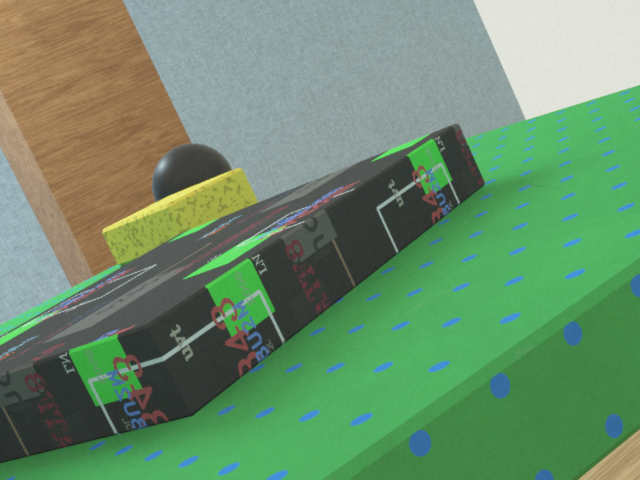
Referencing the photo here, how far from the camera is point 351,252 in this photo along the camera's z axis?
340 millimetres

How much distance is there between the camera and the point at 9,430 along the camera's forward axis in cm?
31.6

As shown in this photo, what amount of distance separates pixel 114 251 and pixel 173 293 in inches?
17.59

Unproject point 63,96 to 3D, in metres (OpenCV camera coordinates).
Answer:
(-0.440, -0.246, 1.900)

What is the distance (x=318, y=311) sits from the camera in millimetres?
321

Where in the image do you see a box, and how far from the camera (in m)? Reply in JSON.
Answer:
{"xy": [218, 299], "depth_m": 0.291}

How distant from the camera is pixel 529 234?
29.9cm

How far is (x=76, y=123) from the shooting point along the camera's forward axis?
1.91m

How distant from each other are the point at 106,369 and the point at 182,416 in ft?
0.08

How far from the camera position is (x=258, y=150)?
398.6 centimetres

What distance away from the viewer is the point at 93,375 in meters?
0.29

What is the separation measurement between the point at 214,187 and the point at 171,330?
41.8 centimetres

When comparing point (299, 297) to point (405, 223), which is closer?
point (299, 297)

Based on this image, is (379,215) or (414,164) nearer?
(379,215)

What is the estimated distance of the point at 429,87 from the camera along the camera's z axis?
4.84 meters

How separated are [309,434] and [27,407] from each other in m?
0.12

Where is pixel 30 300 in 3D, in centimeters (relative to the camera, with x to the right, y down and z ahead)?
(-82.9, 17.3, 317.5)
